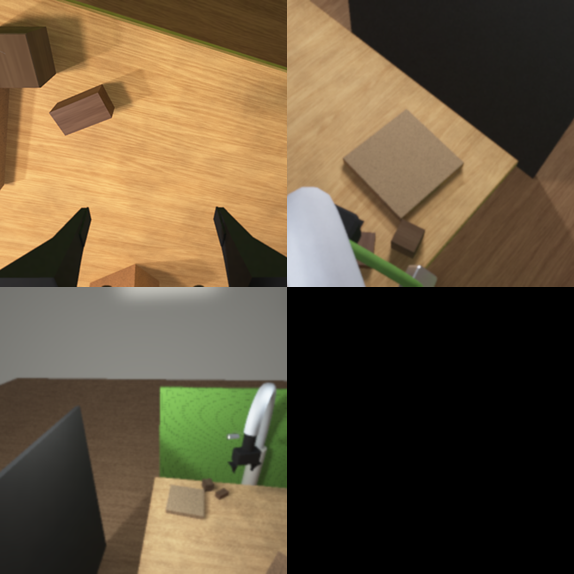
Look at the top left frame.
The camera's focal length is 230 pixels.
Roughly how far is the block near (83, 110) from the surface at (94, 135) in the actual scene, in m? Return JSON.
=> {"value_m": 0.052}
Roughly how far is the surface at (178, 255) from the surface at (261, 219) in the actual scene, in m? Return JSON.
=> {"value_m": 0.156}
Roughly how far is the surface at (141, 185) from the surface at (115, 30) in the actual scene, in m? Return JSON.
=> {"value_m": 0.196}
Roughly how far is the surface at (49, 223) from the surface at (2, 44) in the actual scene, in m? Return JSON.
=> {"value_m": 0.276}
Give me the depth of the surface at (115, 30). (in m) Return JSON.
=> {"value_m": 0.216}
Find the distance between the block near (83, 110) and the camera. (in m) Return JSON.
=> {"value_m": 0.232}
Need the farther of the surface at (2, 44) and the surface at (49, 223) from the camera. Return JSON.
=> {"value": "surface at (49, 223)"}
Find the distance between the surface at (261, 219) and the camera. (in m) Return JSON.
=> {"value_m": 0.357}
